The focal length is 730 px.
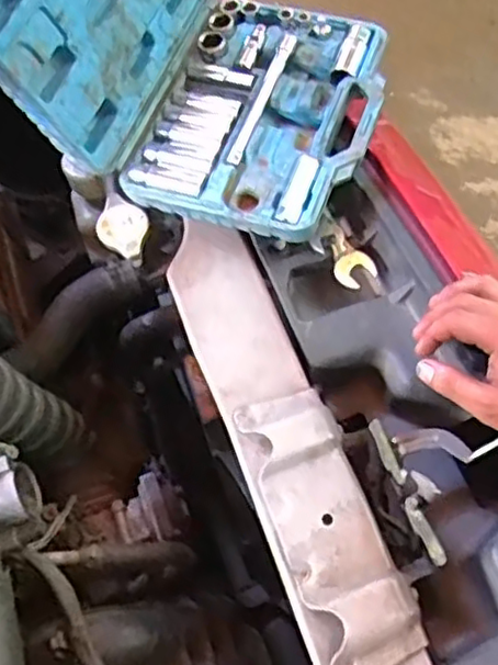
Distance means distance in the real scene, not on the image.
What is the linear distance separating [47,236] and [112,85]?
0.316 metres

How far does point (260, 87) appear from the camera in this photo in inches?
25.27

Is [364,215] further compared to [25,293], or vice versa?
[25,293]

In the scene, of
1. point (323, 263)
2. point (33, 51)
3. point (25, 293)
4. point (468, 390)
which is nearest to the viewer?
point (468, 390)

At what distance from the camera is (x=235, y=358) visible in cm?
56.9

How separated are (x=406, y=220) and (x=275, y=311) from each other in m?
0.136

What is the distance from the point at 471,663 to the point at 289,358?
0.794 feet

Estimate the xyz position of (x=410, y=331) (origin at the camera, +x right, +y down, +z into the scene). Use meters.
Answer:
(0.132, -0.001, 0.581)

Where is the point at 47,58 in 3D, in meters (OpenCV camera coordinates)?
(-0.152, -0.210, 0.559)

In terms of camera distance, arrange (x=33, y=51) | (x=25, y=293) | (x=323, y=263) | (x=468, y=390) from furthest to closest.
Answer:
(x=25, y=293) → (x=323, y=263) → (x=33, y=51) → (x=468, y=390)

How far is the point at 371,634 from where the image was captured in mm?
465

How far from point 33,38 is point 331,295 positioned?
300 millimetres

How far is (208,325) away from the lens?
0.583 m

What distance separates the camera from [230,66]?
657 mm

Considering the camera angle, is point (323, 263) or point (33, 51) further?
point (323, 263)

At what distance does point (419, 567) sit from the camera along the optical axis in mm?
508

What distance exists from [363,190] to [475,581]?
321mm

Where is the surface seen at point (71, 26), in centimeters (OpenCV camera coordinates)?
(-13.7, -23.9, 56.7)

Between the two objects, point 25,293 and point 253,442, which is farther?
point 25,293

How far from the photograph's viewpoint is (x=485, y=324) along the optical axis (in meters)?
0.498

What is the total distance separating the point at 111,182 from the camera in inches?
25.17

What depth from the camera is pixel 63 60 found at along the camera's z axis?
571 mm

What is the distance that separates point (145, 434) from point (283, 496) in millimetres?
388
